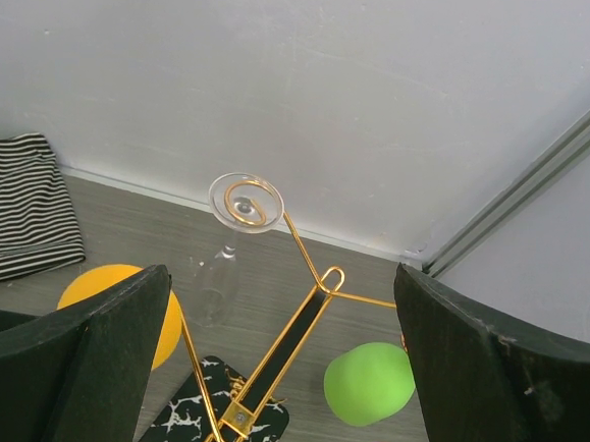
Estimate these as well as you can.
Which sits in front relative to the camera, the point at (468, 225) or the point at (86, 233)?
point at (86, 233)
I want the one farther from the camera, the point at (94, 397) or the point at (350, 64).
point at (350, 64)
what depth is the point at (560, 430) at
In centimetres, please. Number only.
6.3
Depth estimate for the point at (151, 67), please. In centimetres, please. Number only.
53.4
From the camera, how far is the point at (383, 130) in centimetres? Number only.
58.1
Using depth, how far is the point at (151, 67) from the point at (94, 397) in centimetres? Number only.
52.9
